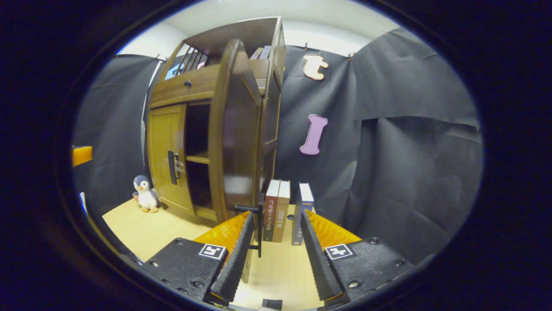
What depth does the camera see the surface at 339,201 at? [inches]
about 37.3 inches
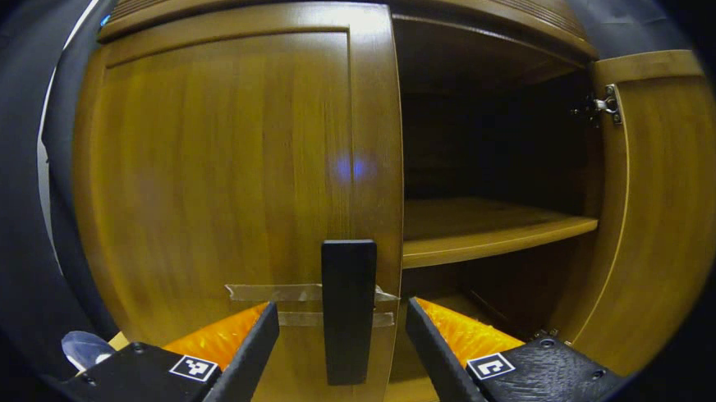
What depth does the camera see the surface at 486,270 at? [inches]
about 18.1 inches
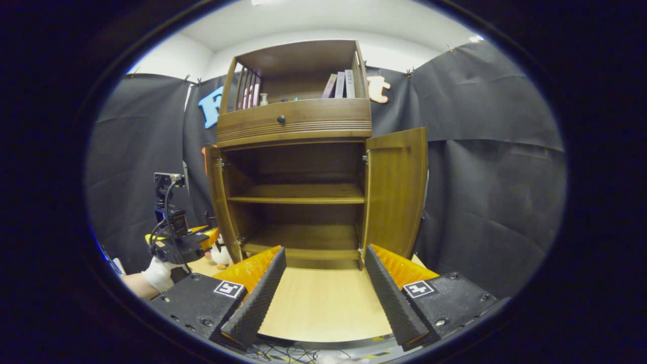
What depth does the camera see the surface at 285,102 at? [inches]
about 17.7 inches
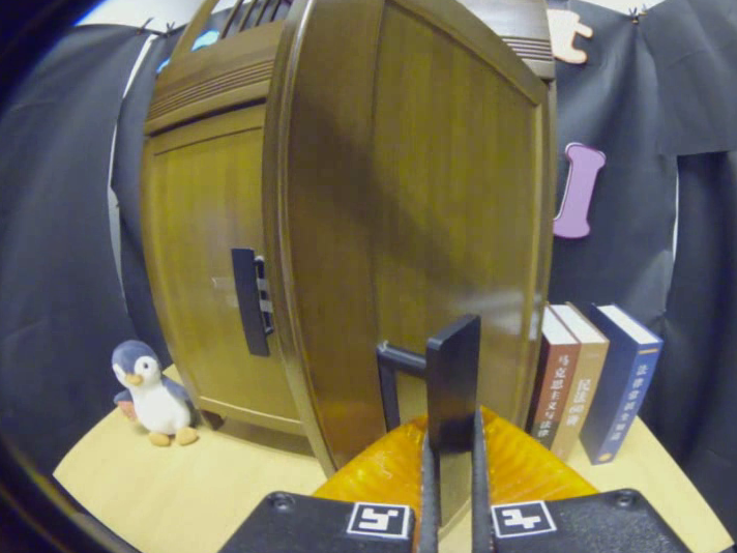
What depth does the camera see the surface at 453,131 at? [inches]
about 6.4 inches
